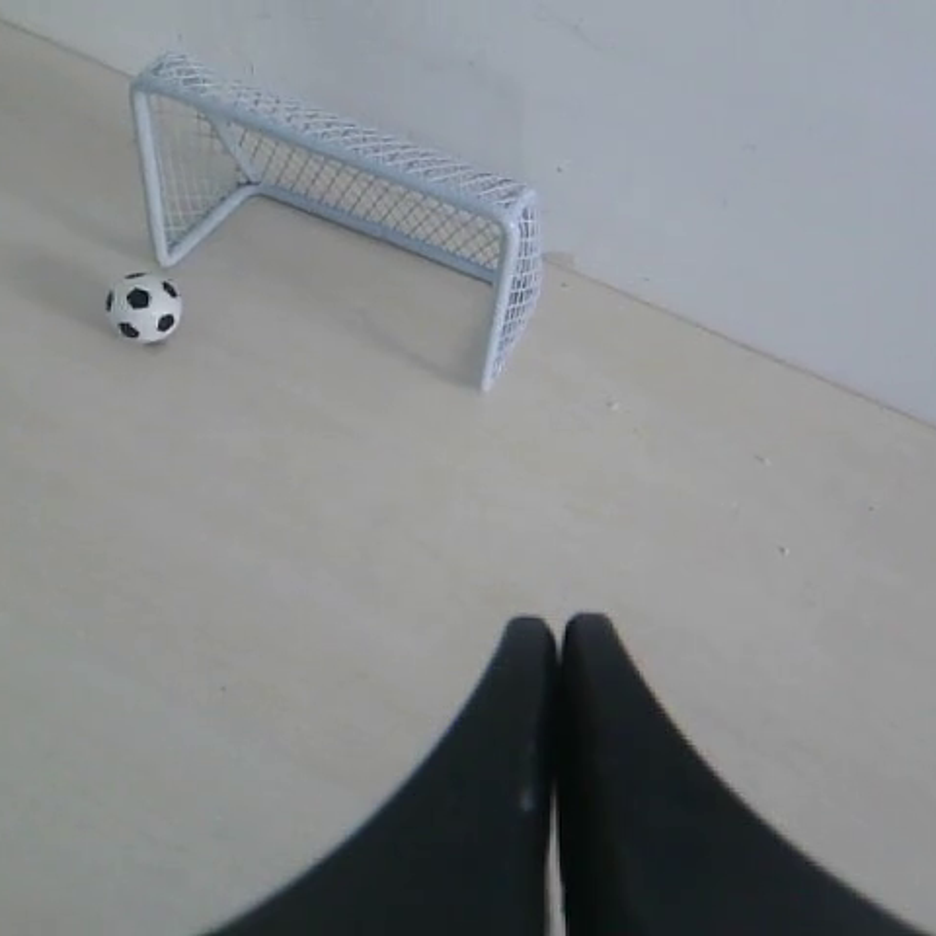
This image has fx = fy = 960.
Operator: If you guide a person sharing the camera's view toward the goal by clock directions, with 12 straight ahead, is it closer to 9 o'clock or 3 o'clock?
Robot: 9 o'clock.
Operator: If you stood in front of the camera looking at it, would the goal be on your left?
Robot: No.
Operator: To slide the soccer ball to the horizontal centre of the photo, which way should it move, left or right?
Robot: Right.
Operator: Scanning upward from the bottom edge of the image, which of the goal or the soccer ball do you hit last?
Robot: The goal.
